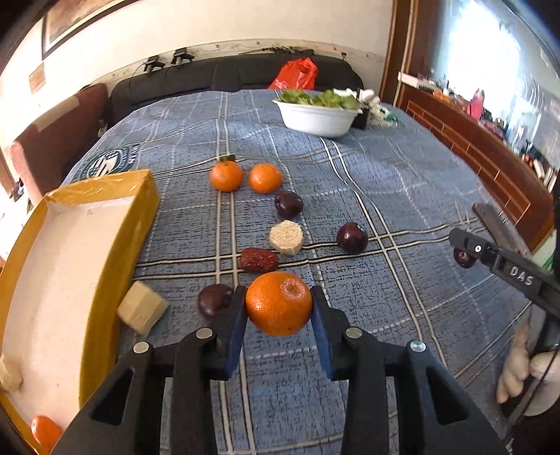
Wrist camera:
Prompt: How much more distant from the viewpoint is the dark sofa at (224, 79) than pixel (386, 210)?
Response: 86.3 centimeters

Prompt: Need the farther of the yellow box at (142, 196) and pixel (380, 107) from the camera.
Response: pixel (380, 107)

Prompt: Locate an orange and estimate the distance from the camera (centimeters).
Response: (279, 303), 9.5 centimeters

